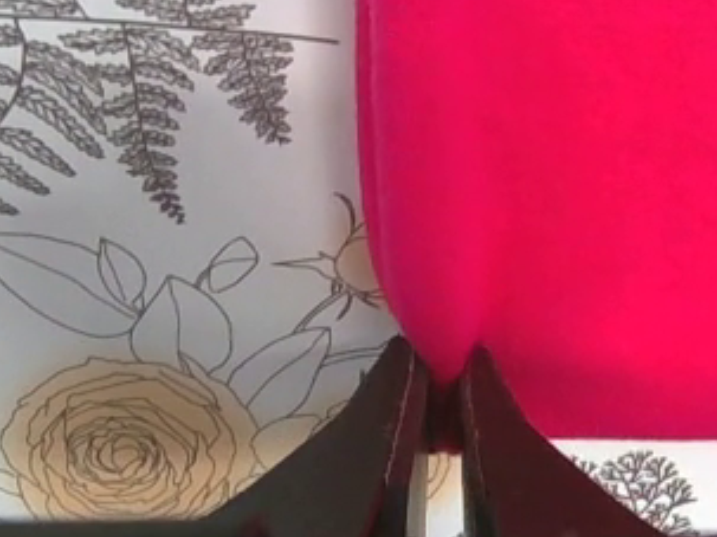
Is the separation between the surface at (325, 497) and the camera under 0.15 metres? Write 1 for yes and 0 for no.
1
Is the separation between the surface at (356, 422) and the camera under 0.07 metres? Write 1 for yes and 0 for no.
0
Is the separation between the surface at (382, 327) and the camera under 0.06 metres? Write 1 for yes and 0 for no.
0
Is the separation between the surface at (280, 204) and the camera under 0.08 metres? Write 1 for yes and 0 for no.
0
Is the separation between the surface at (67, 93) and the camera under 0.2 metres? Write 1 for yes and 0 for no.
1
